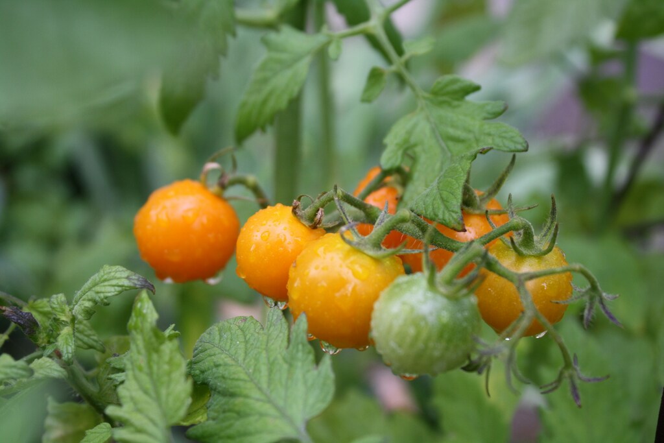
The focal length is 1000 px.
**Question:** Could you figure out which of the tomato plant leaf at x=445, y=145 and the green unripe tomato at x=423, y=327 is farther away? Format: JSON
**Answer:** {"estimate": "tomato plant leaf"}

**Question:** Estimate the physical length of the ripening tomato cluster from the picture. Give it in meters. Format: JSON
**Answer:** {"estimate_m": 0.098}

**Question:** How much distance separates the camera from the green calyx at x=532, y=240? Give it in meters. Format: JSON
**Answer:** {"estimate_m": 0.227}

